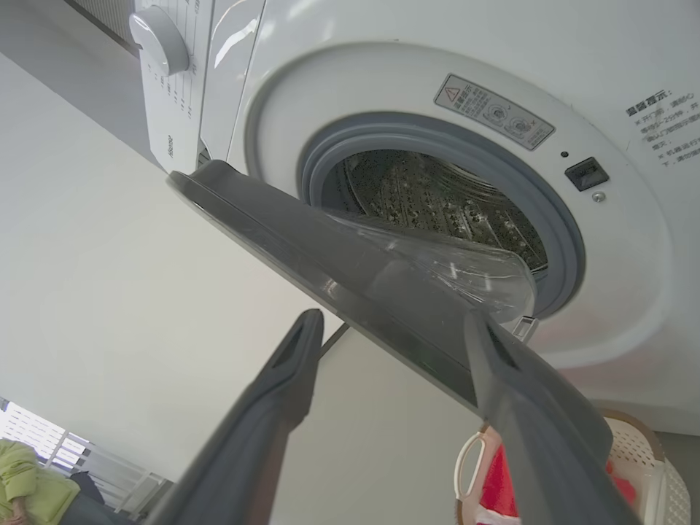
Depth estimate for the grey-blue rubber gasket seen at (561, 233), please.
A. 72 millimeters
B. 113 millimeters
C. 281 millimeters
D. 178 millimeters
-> C
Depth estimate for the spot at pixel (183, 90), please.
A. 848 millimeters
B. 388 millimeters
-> B
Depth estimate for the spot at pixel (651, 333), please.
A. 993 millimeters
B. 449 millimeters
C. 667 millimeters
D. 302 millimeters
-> D
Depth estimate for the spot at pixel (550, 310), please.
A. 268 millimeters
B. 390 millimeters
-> B
